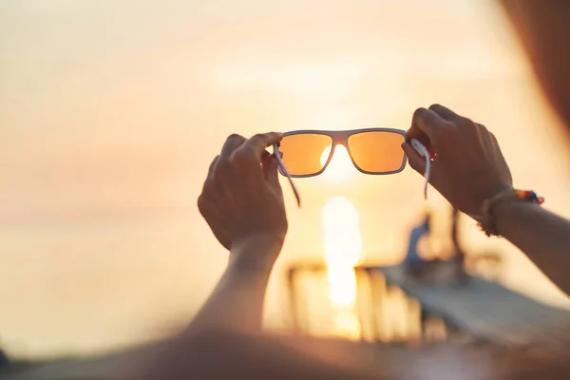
Size comparison between the beaded bracelet and the sunglasses, please. Which is bigger? In reality, between the beaded bracelet and the sunglasses, the bigger object is the sunglasses.
I'd like to know which is nearer the camera: the orange tinted lens at (x=377, y=151) or the beaded bracelet. In the depth comparison of the orange tinted lens at (x=377, y=151) and the beaded bracelet, the closer one is the beaded bracelet.
What's the distance to the sunglasses from the camera position? From where the picture was taken, the sunglasses is about 1128 millimeters away.
Can the hand, opened 30 millimeters, get around the orange tinted lens at (x=377, y=151)? No.
